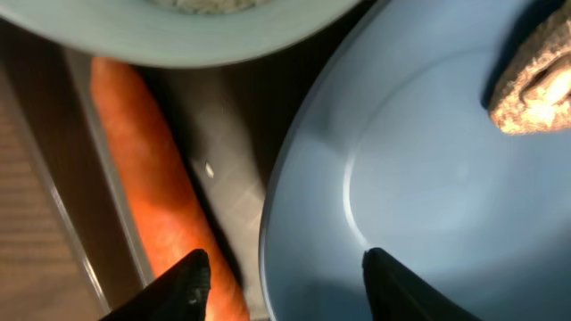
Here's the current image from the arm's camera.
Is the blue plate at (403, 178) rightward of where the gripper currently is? yes
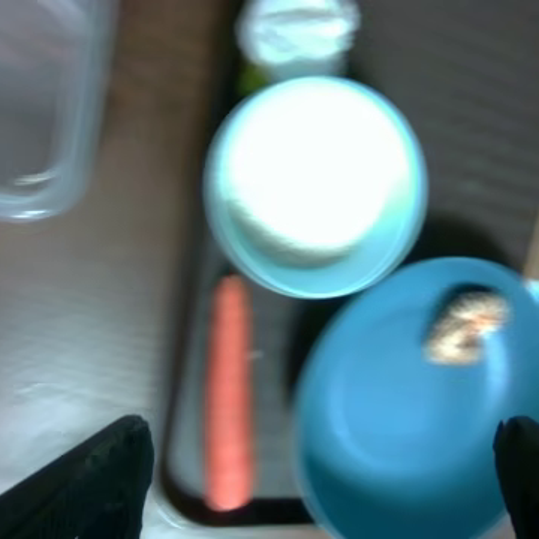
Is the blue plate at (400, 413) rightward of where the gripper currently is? yes
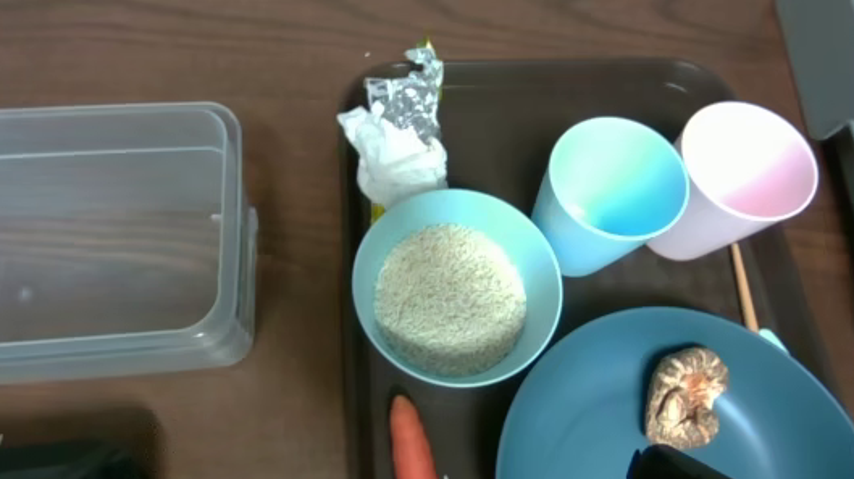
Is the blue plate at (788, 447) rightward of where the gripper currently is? yes
